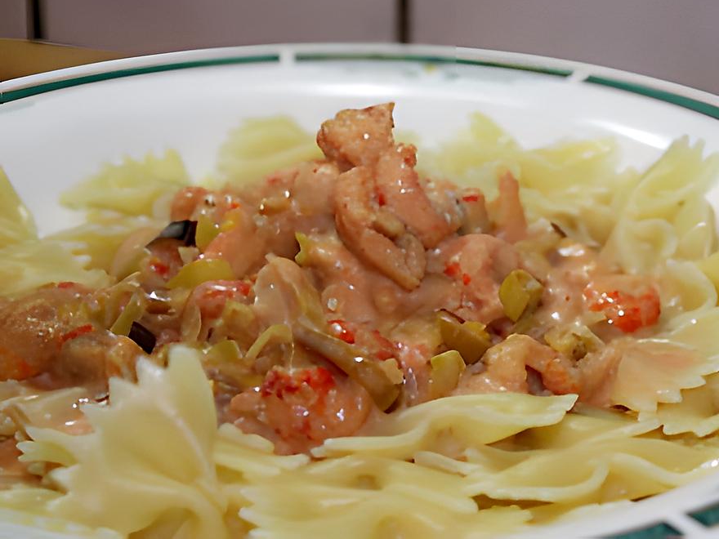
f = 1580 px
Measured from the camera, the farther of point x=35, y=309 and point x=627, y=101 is point x=627, y=101.
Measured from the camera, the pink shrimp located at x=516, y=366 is 14 in away.
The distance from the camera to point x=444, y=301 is 15 in.
